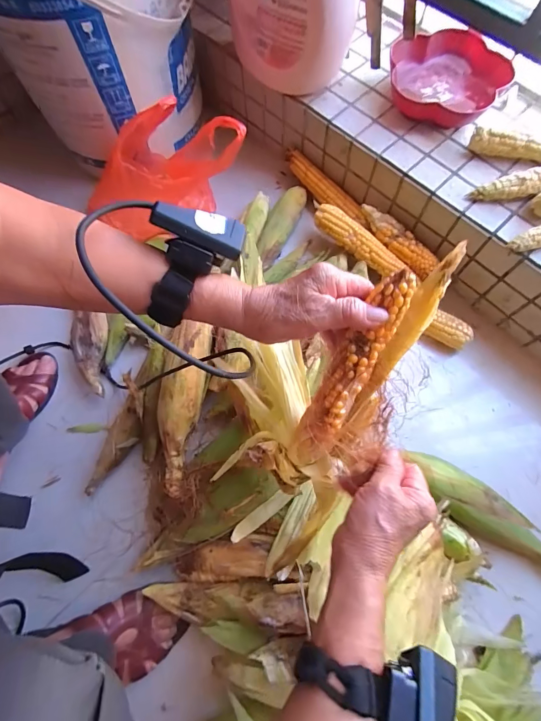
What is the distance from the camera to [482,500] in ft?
1.441

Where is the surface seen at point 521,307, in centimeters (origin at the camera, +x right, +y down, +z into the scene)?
(36.6, -7.8, 50.8)

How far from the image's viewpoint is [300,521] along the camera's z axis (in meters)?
0.427

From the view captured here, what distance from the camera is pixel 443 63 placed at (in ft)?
1.848

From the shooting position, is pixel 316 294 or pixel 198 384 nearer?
pixel 316 294

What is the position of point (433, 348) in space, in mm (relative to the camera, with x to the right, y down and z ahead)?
(263, -19, 562)

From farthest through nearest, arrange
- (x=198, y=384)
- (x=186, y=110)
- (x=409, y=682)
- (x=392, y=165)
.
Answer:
(x=186, y=110) → (x=392, y=165) → (x=198, y=384) → (x=409, y=682)

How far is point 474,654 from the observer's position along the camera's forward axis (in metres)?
0.431

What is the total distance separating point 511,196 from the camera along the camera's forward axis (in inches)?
18.58

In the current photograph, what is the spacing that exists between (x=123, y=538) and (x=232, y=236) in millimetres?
432

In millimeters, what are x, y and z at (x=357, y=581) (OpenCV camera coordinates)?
(61, 156, 245)

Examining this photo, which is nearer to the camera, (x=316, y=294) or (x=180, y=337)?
(x=316, y=294)

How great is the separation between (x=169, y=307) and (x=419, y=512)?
9.96 inches

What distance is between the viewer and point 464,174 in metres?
0.504

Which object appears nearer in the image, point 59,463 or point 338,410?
point 338,410

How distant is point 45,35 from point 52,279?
0.419m

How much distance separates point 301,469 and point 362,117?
537mm

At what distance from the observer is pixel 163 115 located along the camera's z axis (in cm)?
50.1

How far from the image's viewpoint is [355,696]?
0.203 m

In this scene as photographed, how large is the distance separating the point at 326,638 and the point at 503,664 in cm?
35.6

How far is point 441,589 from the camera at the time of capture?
389mm

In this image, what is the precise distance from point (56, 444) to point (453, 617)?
1.904 feet

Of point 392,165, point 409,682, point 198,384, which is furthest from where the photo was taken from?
point 392,165
